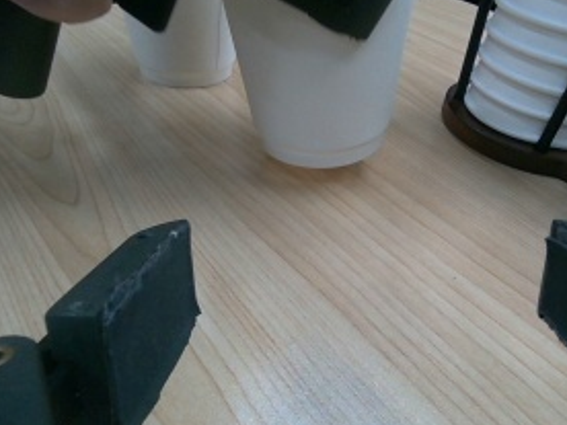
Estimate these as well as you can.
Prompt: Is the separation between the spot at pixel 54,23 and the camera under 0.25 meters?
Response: yes

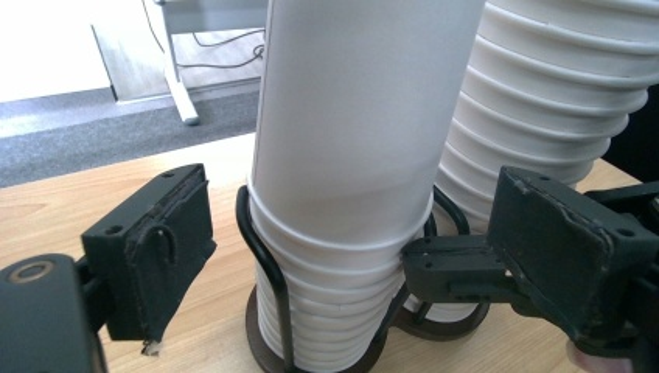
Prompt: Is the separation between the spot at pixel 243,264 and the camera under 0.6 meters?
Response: yes

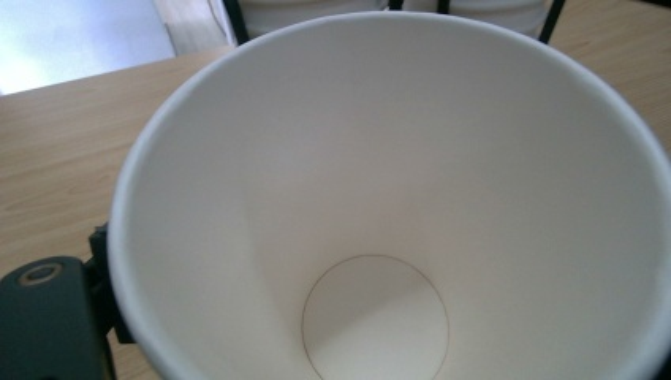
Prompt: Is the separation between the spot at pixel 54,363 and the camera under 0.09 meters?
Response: yes

